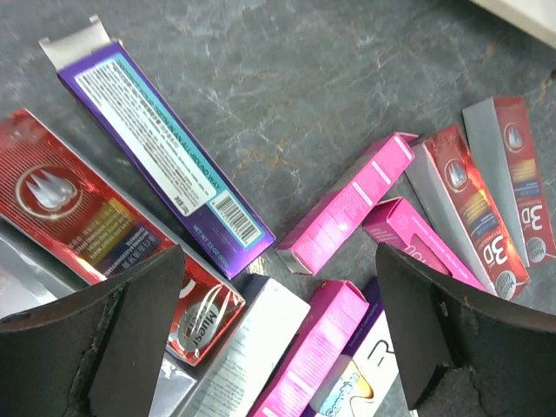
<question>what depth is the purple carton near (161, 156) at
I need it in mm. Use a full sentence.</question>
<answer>Measured from the camera, the purple carton near (161, 156) is 241 millimetres away.</answer>
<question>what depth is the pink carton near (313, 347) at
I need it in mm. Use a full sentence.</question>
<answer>Measured from the camera, the pink carton near (313, 347) is 267 millimetres away.</answer>
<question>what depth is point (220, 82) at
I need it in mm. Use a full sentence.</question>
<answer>Measured from the camera, point (220, 82) is 306 millimetres away.</answer>
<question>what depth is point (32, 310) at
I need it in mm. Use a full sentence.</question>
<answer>Measured from the camera, point (32, 310) is 80 millimetres away.</answer>
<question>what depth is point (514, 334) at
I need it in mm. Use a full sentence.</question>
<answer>Measured from the camera, point (514, 334) is 60 millimetres away.</answer>
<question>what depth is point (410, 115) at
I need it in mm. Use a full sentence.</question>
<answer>Measured from the camera, point (410, 115) is 386 millimetres away.</answer>
